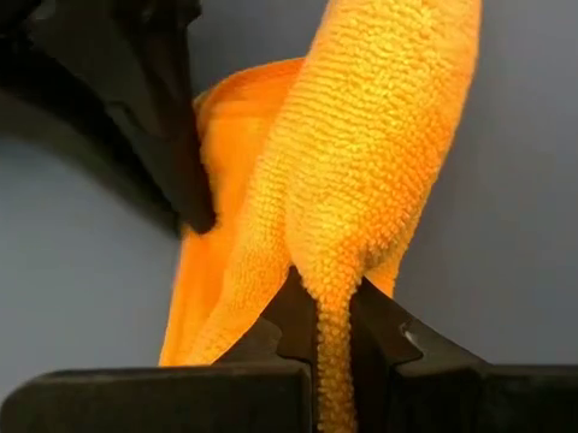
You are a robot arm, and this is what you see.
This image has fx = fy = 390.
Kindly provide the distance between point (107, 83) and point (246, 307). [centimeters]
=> About 8.4 cm
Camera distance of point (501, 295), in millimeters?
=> About 136 mm
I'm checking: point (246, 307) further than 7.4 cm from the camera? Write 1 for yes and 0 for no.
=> 1
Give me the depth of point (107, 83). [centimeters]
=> About 12.4 cm
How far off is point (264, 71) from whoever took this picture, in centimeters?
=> About 14.9 cm
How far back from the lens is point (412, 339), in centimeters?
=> About 6.6 cm
